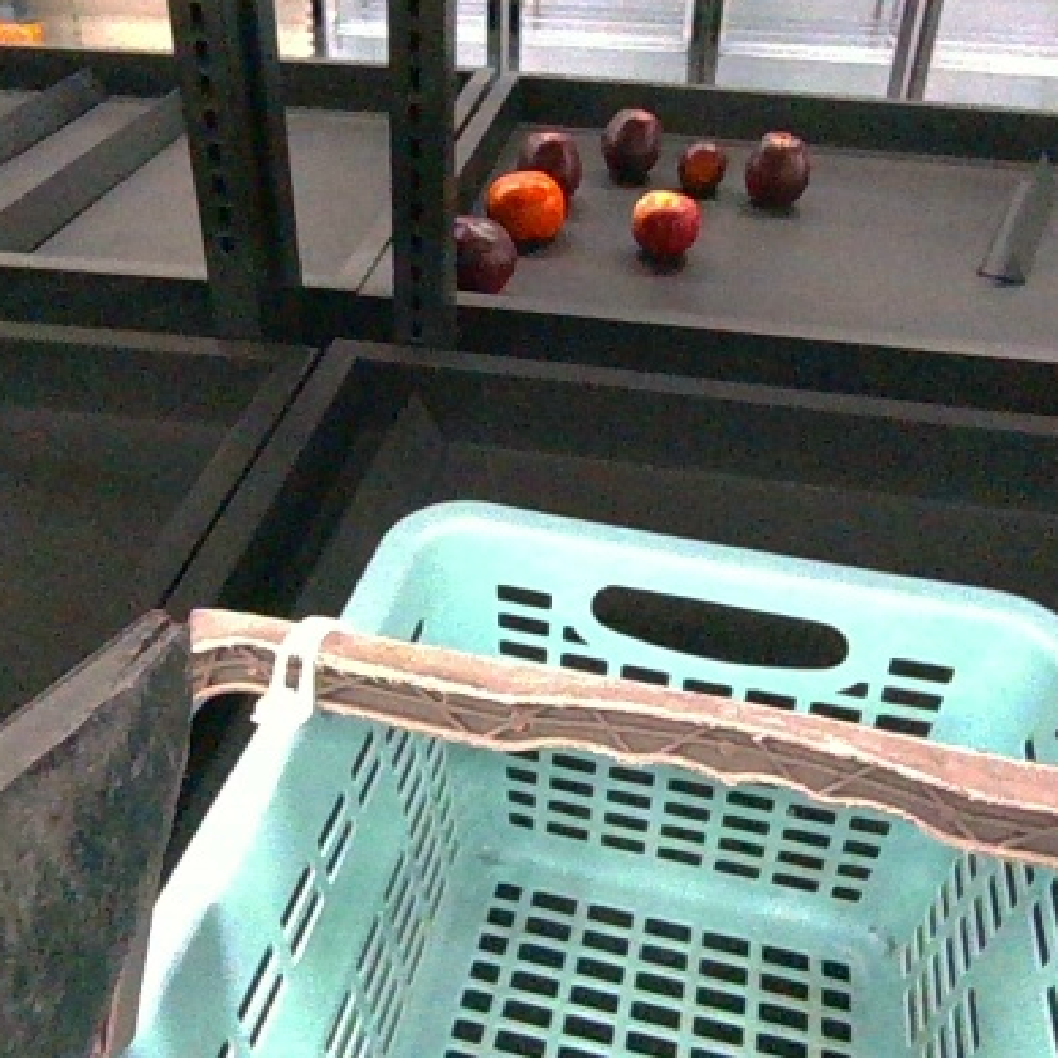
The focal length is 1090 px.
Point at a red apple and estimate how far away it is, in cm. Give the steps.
Position in the image: (667, 216)
Endpoints: (632, 225), (700, 225)
Size in the image = 700 - 632 = 68 px
Actual size ~ 8.0 cm
Distance from the camera = focal length * actual size / size in the image = 1090 * 8.0 / 68 = 128.2 cm
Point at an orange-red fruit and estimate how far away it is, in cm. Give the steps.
Position in the image: (526, 202)
Endpoints: (488, 209), (564, 209)
Size in the image = 564 - 488 = 76 px
Actual size ~ 8.9 cm
Distance from the camera = focal length * actual size / size in the image = 1090 * 8.9 / 76 = 127.6 cm
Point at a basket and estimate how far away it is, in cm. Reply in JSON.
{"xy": [382, 893], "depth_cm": 44.5}
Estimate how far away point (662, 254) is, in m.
1.29
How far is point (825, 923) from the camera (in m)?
0.53
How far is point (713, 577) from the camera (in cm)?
46.7
